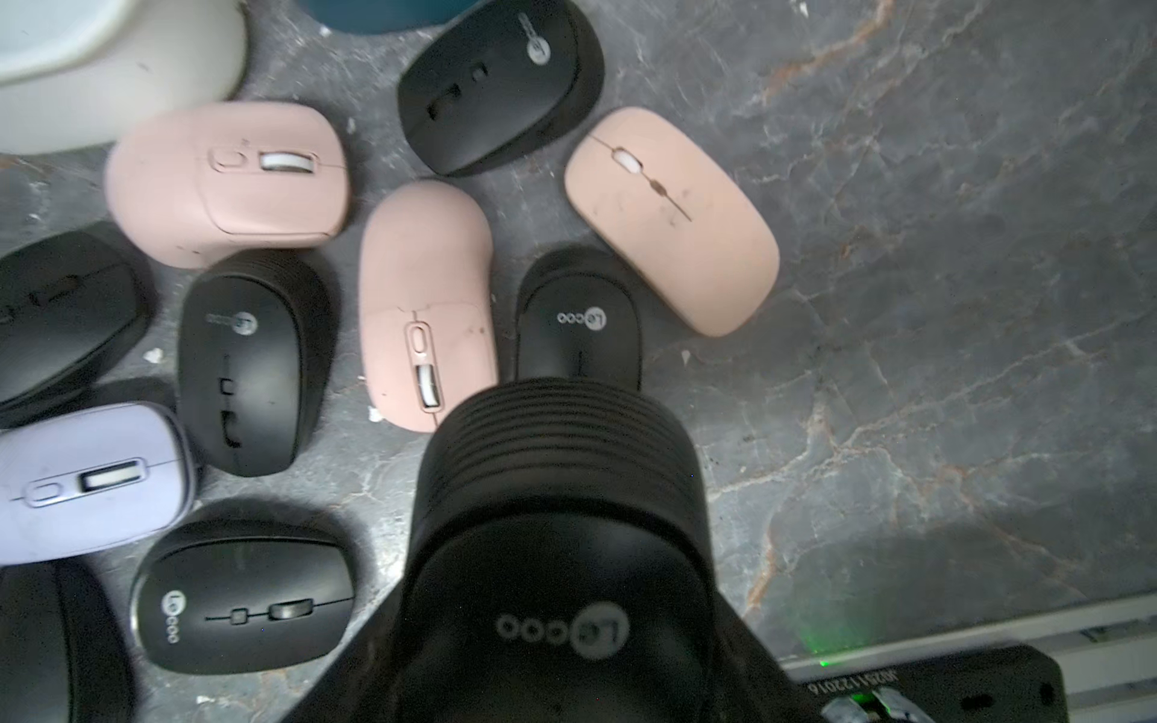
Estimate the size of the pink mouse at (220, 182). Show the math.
True size ≈ 10.2 cm
Edge pixels: (108, 205), (344, 158)
Size in pixels = √((344 − 108)² + (205 − 158)²) = 241 px
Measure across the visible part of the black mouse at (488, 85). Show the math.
True size ≈ 9.5 cm
Edge pixels: (403, 129), (594, 33)
Size in pixels = √((594 − 403)² + (129 − 33)²) = 214 px
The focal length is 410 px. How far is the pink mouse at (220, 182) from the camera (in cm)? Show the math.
Depth = focal length × true size ÷ size in pixels = 410 × 10.2 ÷ 241 = 17.4 cm
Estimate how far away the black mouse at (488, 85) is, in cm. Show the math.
Depth = focal length × true size ÷ size in pixels = 410 × 9.5 ÷ 214 = 18.2 cm
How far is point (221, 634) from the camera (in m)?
0.177
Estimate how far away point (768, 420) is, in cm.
20.8
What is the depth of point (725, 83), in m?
0.205
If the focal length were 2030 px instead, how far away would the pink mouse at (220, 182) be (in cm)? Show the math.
Depth = focal length × true size ÷ size in pixels = 2030 × 10.2 ÷ 241 = 85.9 cm
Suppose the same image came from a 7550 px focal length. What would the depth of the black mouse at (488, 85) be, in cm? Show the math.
Depth = focal length × true size ÷ size in pixels = 7550 × 9.5 ÷ 214 = 335.2 cm
